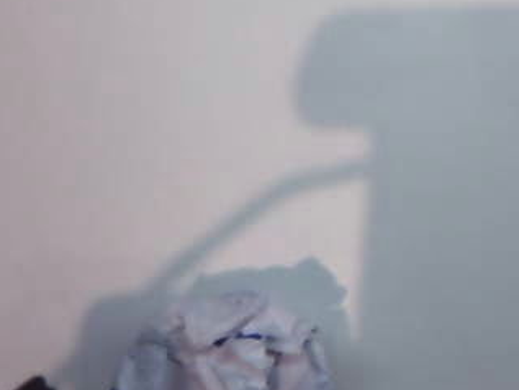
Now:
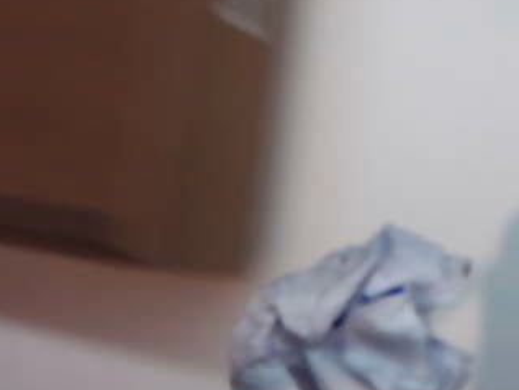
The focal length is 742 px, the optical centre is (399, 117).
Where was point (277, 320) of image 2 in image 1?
moved
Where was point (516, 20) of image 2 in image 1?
out of view
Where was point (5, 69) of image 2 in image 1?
out of view
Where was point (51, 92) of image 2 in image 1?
out of view
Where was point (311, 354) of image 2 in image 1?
moved
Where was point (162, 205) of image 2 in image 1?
out of view
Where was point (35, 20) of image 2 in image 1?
out of view
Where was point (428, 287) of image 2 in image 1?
moved
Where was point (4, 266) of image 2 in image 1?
out of view
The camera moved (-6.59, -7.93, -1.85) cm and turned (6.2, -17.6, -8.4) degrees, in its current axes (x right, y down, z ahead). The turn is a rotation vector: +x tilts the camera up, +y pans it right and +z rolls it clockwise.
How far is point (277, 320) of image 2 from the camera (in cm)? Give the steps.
In image 1: it moved, so can't triangulate
Depth by eye ≈ 8.8 cm
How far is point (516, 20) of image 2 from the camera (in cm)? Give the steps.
In image 1: out of view, so can't triangulate
Depth by eye ≈ 23.3 cm
